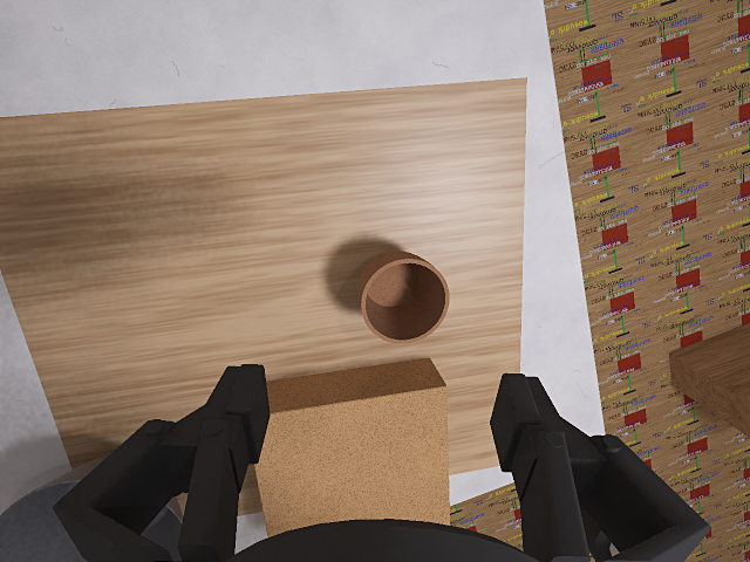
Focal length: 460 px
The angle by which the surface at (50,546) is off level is 65 degrees.
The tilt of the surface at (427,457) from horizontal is 0 degrees.
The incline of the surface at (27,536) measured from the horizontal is 66 degrees.
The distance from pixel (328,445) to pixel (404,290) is 14.6 cm.
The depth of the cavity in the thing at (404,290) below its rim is 5.4 cm.
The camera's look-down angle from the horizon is 70 degrees.
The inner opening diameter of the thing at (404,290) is 6.2 cm.
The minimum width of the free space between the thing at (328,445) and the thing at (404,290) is 4.8 cm.
